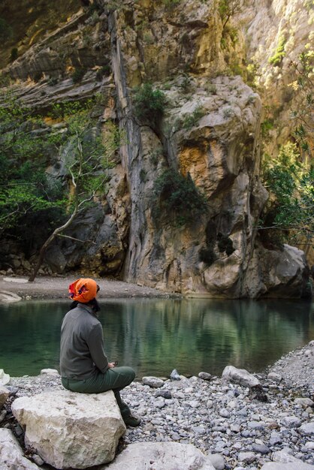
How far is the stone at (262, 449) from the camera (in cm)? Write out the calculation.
Edges: (251, 445), (270, 451)
True size ≈ 24.1 cm
Size in pixels = sqrt((270 - 251)^2 + (451 - 445)^2) = 20 px
Focal length ≈ 400 px
Distance = focal length * true size / size in pixels = 400 * 24.1 / 20 = 482.0 cm
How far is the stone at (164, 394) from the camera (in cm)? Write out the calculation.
Edges: (155, 393), (171, 394)
True size ≈ 28.4 cm
Size in pixels = sqrt((171 - 155)^2 + (394 - 393)^2) = 16 px
Distance = focal length * true size / size in pixels = 400 * 28.4 / 16 = 710.0 cm
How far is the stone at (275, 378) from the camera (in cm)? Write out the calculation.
Edges: (267, 374), (281, 380)
True size ≈ 33.8 cm
Size in pixels = sqrt((281 - 267)^2 + (380 - 374)^2) = 15 px
Distance = focal length * true size / size in pixels = 400 * 33.8 / 15 = 901.3 cm
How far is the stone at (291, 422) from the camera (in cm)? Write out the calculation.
Edges: (281, 422), (301, 421)
True size ≈ 29.2 cm
Size in pixels = sqrt((301 - 281)^2 + (422 - 421)^2) = 20 px
Distance = focal length * true size / size in pixels = 400 * 29.2 / 20 = 584.0 cm
